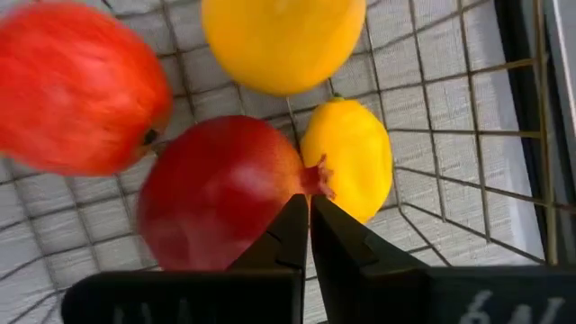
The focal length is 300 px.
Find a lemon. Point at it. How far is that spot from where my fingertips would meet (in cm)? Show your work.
Where the fingertips would meet: at (314, 210), depth ~ 10.9 cm
Lemon: at (348, 171), depth ~ 15.8 cm
Ahead = object depth - fingertip depth = 15.8 - 10.9 = 4.9 cm
Right of the fingertips ~ 2.3 cm
Down from the fingertips ~ -1.3 cm
Total distance = sqrt(ahead**2 + right**2 + down**2) = sqrt(4.9**2 + 2.3**2 + (-1.3)**2) = 5.6 cm
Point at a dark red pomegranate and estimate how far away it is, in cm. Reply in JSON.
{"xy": [220, 193], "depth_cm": 12.6}
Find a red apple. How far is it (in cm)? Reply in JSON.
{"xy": [76, 85], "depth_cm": 11.5}
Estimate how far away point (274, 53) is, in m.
0.12
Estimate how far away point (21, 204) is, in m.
0.18
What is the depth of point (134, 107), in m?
0.13
